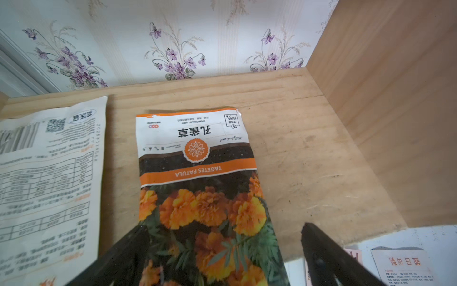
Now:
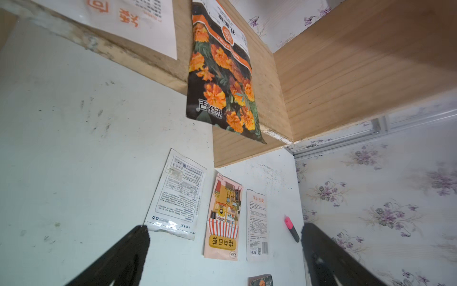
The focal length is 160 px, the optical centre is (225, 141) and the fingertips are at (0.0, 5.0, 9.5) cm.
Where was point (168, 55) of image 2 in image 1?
out of view
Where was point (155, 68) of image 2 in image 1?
out of view
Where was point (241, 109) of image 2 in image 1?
[227, 283]
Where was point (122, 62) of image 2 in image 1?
out of view
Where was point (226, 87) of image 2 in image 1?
[187, 268]
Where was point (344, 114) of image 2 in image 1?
out of view
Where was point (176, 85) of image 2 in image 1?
out of view
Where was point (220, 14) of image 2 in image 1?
[182, 127]
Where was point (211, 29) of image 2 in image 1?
[162, 176]
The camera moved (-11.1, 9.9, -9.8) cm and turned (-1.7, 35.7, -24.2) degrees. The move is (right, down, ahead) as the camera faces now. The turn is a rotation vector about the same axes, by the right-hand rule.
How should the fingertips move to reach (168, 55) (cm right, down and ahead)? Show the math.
In image 1: out of view, so can't triangulate
Depth ~ 11.7 cm
Right of the camera ~ -4.2 cm
Down from the camera ~ -5.8 cm
Offset = (right, down, depth) - fingertips = (-4.2, -5.8, 11.7) - (0.0, 5.0, 9.5) = (-4.2, -10.8, 2.2) cm
Would the fingertips close on that exact spot? no
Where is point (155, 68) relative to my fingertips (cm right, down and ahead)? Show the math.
In image 1: out of view, so can't triangulate
Depth ~ 11.8 cm
Right of the camera ~ -5.2 cm
Down from the camera ~ -5.0 cm
Offset = (right, down, depth) - fingertips = (-5.2, -5.0, 11.8) - (0.0, 5.0, 9.5) = (-5.2, -10.0, 2.3) cm
Would the fingertips close on that exact spot? no
